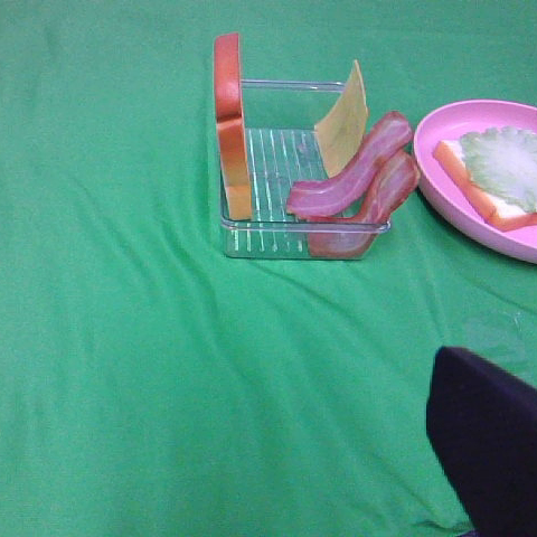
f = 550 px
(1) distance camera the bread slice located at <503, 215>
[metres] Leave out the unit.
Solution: 0.480
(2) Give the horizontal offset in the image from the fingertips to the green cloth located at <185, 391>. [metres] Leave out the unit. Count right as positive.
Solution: -0.014
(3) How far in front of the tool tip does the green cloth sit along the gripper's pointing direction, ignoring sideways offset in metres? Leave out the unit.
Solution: 0.221
